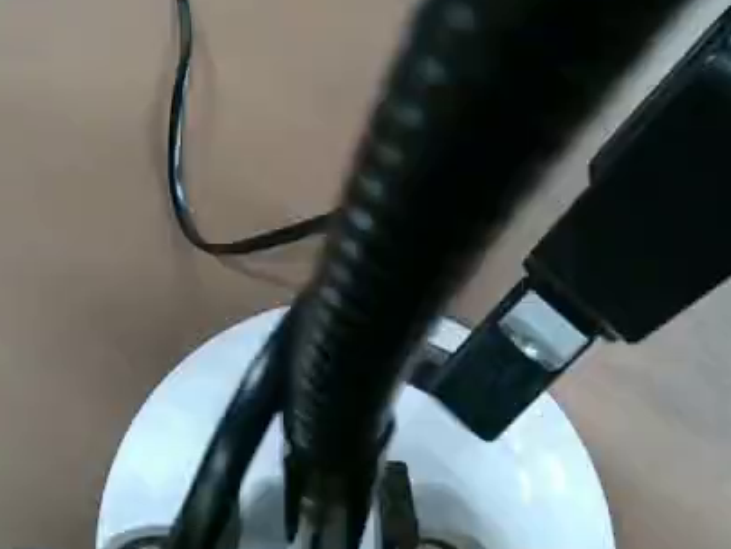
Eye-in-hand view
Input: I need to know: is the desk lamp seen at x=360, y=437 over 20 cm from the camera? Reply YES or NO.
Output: NO
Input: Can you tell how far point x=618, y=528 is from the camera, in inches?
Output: Point x=618, y=528 is at a depth of 8.3 in.
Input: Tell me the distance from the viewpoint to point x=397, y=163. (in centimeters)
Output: The z-distance from the camera to point x=397, y=163 is 6.3 cm.
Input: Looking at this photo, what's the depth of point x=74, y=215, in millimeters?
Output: In camera coordinates, point x=74, y=215 has a depth of 257 mm.
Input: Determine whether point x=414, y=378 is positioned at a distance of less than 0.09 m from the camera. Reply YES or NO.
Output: NO
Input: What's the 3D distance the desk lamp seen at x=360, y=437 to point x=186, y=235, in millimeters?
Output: The segment joining the desk lamp seen at x=360, y=437 and point x=186, y=235 has a length of 179 mm.
